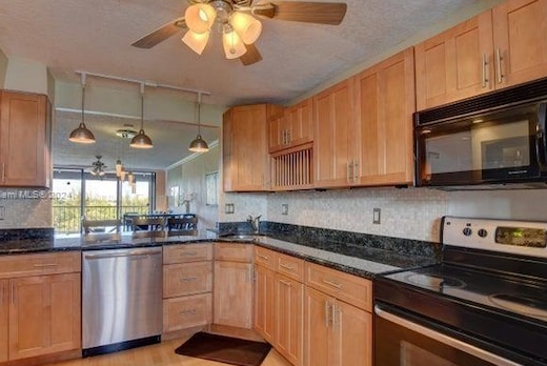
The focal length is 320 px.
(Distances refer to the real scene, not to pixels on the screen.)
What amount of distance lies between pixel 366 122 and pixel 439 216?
74cm

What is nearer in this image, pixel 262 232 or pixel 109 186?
pixel 262 232

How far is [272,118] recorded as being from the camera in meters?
3.25

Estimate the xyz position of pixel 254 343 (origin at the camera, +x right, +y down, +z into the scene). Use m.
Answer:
(-0.17, 1.40, 2.78)

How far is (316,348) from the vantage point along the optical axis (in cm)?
204

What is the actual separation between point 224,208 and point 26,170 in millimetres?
1842

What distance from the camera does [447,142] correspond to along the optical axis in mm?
1679

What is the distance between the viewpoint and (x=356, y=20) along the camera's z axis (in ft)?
6.68

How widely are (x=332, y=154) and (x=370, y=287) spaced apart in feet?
3.54

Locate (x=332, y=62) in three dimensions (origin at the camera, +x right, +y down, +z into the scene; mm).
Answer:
(469, -953, 2630)

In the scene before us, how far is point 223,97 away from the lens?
3.39 metres

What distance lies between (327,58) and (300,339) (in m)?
2.08

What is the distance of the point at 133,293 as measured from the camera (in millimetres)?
2605

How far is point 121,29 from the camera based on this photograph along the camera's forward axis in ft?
6.86

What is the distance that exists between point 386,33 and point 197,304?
262 cm

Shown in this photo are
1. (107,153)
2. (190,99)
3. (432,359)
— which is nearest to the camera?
(432,359)

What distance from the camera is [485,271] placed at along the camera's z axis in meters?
1.69

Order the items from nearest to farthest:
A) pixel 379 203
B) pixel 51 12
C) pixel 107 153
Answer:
pixel 51 12 → pixel 379 203 → pixel 107 153

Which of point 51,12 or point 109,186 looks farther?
point 109,186

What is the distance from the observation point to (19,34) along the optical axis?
7.00ft

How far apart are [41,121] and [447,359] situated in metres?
3.16

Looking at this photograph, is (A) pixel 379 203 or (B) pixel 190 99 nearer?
(A) pixel 379 203

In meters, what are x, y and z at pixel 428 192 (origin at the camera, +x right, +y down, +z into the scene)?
(0.98, 0.07, 2.09)
